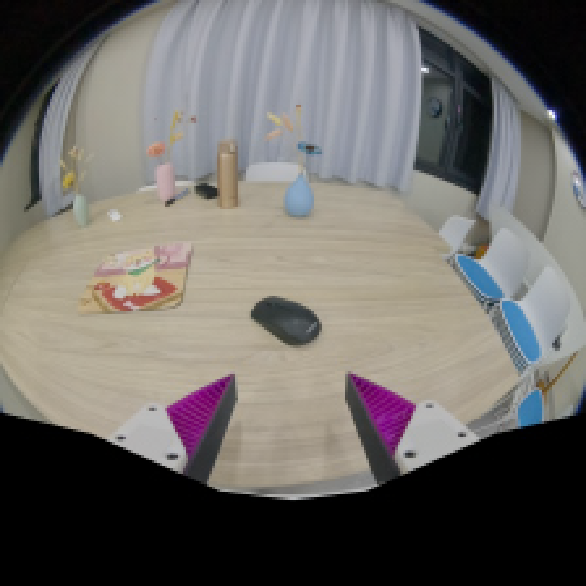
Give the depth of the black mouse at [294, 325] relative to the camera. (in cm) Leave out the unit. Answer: 31.8
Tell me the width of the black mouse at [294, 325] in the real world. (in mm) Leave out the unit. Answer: 53
